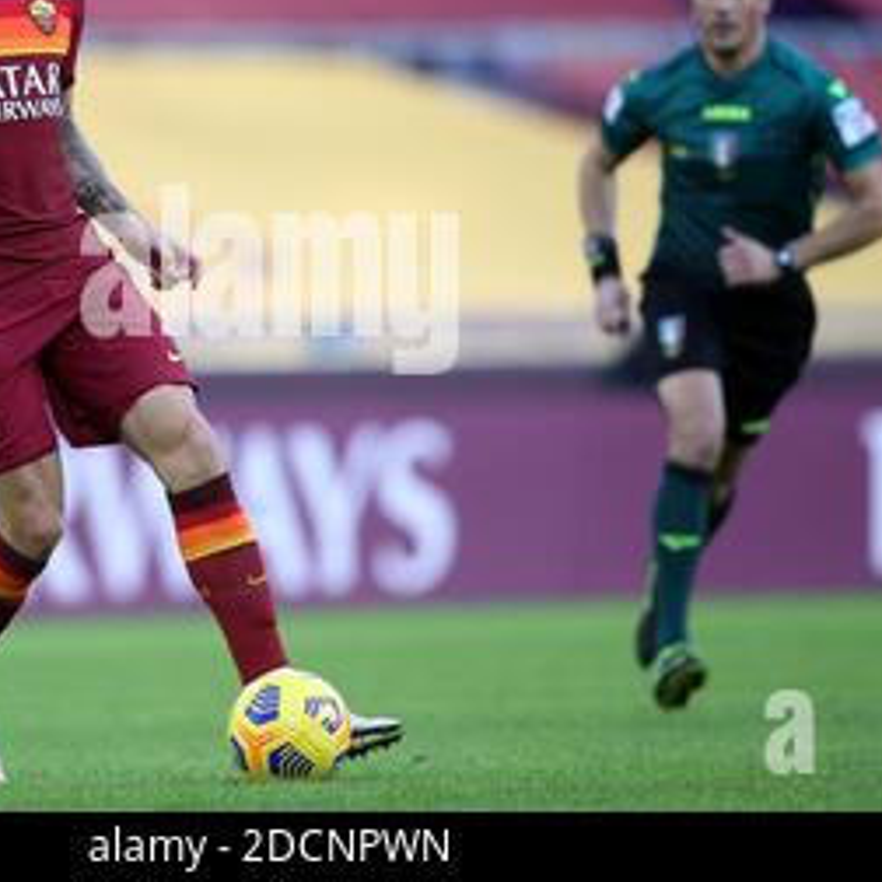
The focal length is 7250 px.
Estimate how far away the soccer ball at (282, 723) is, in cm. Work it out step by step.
Edge pixels: (227, 724), (352, 724)
Real span: about 27.4 cm
Apparent span = 352 - 227 = 125 px
Distance = focal length * real span / apparent span = 7250 * 27.4 / 125 = 1589.2 cm
